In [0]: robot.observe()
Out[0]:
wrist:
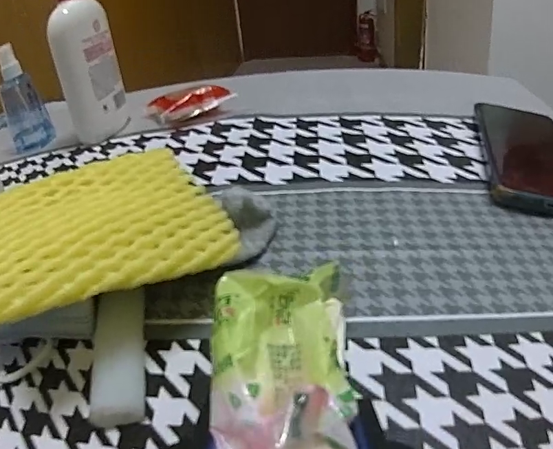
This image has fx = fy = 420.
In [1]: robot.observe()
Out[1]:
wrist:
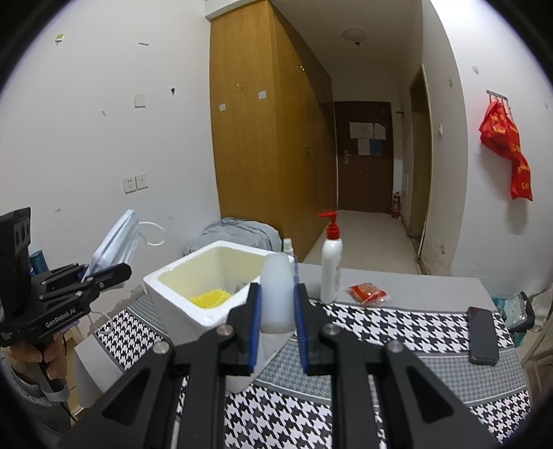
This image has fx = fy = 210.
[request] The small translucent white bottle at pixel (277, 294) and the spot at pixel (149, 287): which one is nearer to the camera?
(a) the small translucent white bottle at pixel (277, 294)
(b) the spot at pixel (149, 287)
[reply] (a)
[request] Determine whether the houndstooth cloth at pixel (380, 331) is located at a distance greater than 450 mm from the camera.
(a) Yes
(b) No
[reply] (b)
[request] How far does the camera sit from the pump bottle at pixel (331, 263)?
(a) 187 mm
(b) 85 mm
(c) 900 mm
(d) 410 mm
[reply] (d)
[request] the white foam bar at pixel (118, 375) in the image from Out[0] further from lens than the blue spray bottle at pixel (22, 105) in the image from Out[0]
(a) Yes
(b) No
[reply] (b)
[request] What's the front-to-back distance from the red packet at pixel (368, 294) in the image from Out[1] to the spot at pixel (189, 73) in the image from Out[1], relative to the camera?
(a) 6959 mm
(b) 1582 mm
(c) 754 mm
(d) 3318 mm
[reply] (c)
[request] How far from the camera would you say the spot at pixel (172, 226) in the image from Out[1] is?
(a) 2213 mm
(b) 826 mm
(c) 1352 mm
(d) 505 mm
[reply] (c)
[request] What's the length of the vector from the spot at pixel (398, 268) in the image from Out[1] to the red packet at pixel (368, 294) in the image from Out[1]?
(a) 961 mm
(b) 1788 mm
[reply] (b)
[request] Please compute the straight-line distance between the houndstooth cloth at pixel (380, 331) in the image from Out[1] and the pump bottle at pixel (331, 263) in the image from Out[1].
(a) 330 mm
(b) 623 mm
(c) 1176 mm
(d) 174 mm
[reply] (d)
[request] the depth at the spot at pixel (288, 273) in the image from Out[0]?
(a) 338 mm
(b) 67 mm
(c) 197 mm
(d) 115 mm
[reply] (c)
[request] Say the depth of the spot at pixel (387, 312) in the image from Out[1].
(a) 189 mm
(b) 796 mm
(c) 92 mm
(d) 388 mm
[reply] (d)
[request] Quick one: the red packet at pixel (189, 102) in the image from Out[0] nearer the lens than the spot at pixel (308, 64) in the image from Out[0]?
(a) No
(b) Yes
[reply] (b)
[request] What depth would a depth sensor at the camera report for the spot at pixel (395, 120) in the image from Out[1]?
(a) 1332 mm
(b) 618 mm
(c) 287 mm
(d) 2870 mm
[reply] (d)
